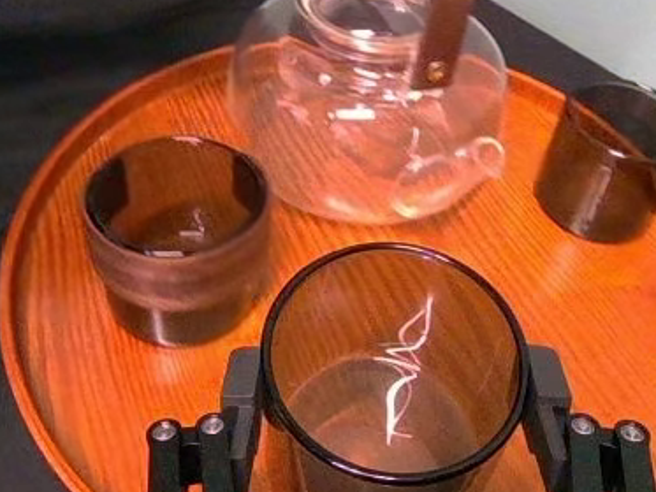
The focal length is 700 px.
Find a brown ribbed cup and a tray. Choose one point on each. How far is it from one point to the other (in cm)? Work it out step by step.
Brown ribbed cup: pixel (178, 206), depth ≈ 31.2 cm
Tray: pixel (639, 315), depth ≈ 32.1 cm
Gap in the image plane ≈ 21.7 cm
Depth gap = 32.1 - 31.2 = 0.9 cm
Distance = sqrt(gap in the image plane^2 + depth gap^2) = sqrt(21.7^2 + 0.9^2) = 21.7 cm
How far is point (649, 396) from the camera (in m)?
0.288
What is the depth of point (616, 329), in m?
0.313
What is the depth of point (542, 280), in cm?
33.2
